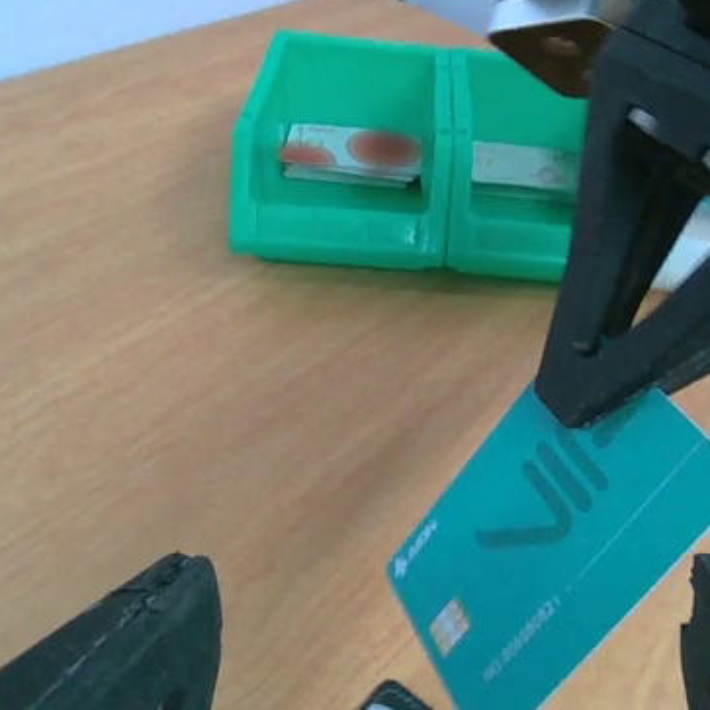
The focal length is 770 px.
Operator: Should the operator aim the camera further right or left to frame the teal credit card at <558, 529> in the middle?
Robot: right
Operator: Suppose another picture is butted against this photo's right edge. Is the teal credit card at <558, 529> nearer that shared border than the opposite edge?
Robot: yes
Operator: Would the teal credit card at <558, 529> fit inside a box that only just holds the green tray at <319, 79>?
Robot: yes
